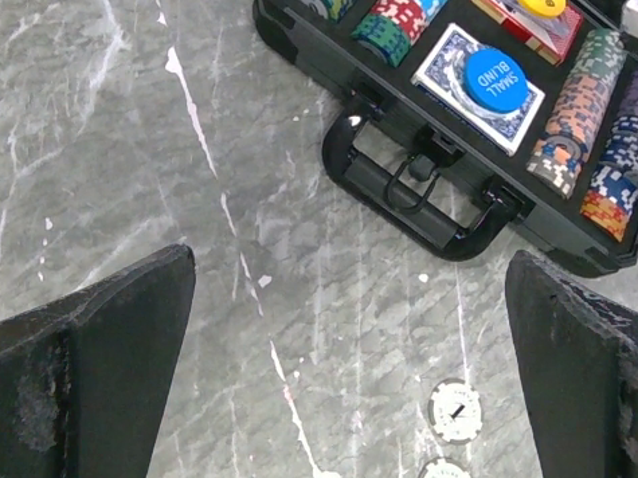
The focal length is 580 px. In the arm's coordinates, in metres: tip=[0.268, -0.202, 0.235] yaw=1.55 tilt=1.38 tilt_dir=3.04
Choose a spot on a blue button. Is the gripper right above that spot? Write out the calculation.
Blue button: at (496, 78)
Spot straight below the gripper: (209, 381)
Offset right in the image ≈ 0.155 m
Offset up in the image ≈ 0.202 m
Image right, in the arm's axes = (cos(yaw), sin(yaw)) = (cos(1.55), sin(1.55)) = (0.021, 1.000)
Image up, in the arm's axes = (-sin(yaw), cos(yaw)) = (-1.000, 0.021)
Move = offset right * image right + offset up * image up = 0.155 * (0.021, 1.000) + 0.202 * (-1.000, 0.021) = (-0.199, 0.159) m
Goal = tip + move = (0.268, -0.202) + (-0.199, 0.159) = (0.069, -0.043) m
Length of the move = sqrt((-0.199)^2 + 0.159^2) = 0.255 m
Lined up (within 0.02 m)? 0.255 >= 0.02, so no
